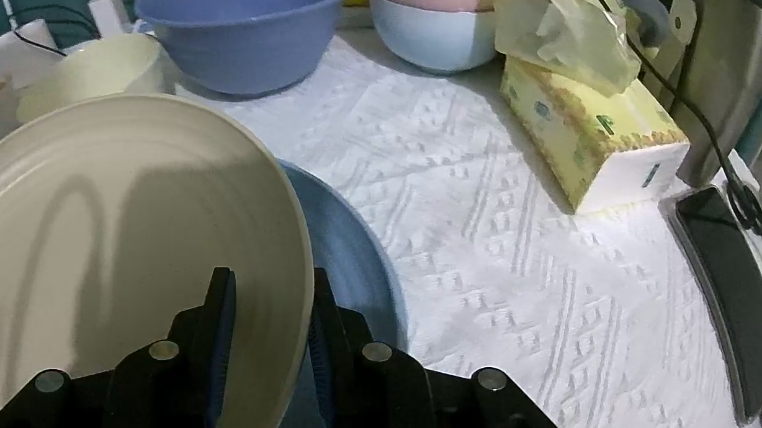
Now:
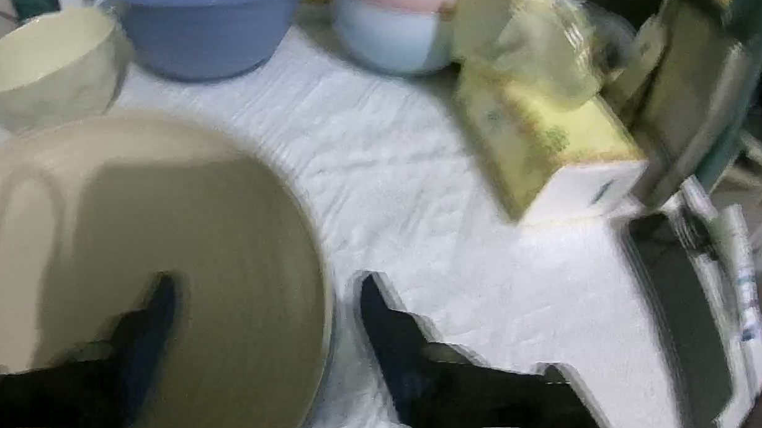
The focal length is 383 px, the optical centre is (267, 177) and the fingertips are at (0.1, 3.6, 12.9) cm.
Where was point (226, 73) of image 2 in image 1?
[274, 88]
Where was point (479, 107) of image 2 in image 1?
[526, 100]
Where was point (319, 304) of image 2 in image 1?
[390, 310]
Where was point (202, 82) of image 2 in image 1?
[251, 98]
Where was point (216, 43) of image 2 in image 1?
[261, 58]
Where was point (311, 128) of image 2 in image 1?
[364, 136]
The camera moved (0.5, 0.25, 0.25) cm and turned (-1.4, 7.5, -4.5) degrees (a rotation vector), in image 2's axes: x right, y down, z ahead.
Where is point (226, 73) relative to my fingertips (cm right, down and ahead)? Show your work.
In image 1: (274, 88)
Lens distortion: small
Without the rotation = (274, 88) rotated by (1.4, -7.5, 4.5) degrees = (231, 76)
Shift in x = 231 - 226 = 5 px, too small to triangulate
Depth: about 27.6 cm
Right of the camera: about -3.0 cm
Down from the camera: about -7.7 cm
From the fingertips = (right, down, depth) - fingertips = (-3.0, -7.7, 27.6) - (0.1, 3.6, 12.9) = (-3.1, -11.3, 14.7) cm
Between the fingers? no
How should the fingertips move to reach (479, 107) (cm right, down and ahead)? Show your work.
In image 1: (526, 100)
Lens distortion: too large to triangulate
Depth: about 22.1 cm
Right of the camera: about 14.0 cm
Down from the camera: about -4.6 cm
From the fingertips = (right, down, depth) - fingertips = (14.0, -4.6, 22.1) - (0.1, 3.6, 12.9) = (13.9, -8.2, 9.2) cm
Between the fingers? no
